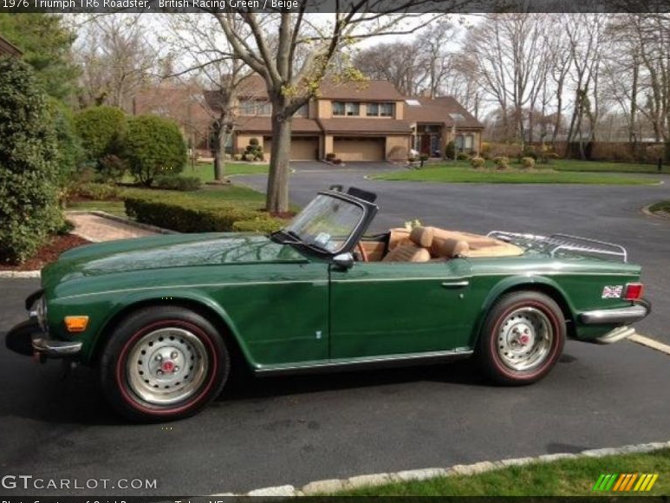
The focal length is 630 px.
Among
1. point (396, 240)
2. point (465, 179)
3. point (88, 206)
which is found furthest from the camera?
point (465, 179)

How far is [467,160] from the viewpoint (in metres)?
53.8

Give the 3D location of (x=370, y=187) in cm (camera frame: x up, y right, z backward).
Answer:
(297, 166, -2942)

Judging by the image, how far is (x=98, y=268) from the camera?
4036 mm

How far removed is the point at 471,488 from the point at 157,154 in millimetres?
22679

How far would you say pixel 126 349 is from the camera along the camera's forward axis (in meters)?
3.72

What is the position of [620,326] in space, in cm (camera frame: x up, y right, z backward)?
(-57, 218, -480)

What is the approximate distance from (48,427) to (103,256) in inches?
47.2

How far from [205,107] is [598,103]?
51280 mm

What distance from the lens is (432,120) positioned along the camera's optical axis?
6139cm

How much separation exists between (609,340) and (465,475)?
85.5 inches

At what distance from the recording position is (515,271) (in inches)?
176

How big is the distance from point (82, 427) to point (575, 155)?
6377 cm

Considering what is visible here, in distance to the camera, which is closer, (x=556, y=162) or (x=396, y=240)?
(x=396, y=240)

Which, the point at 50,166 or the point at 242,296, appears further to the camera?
the point at 50,166

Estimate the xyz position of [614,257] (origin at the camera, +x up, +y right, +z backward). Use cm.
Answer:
(-9, 471, -1059)

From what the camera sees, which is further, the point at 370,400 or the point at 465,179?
the point at 465,179

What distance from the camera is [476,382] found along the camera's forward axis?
4.69 meters

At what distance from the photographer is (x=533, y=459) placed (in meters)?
3.46

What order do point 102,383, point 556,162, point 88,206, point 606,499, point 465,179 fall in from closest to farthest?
point 606,499 < point 102,383 < point 88,206 < point 465,179 < point 556,162

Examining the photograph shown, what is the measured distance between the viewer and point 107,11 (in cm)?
1327

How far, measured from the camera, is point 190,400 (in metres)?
3.91

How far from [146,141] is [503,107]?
56.2 metres
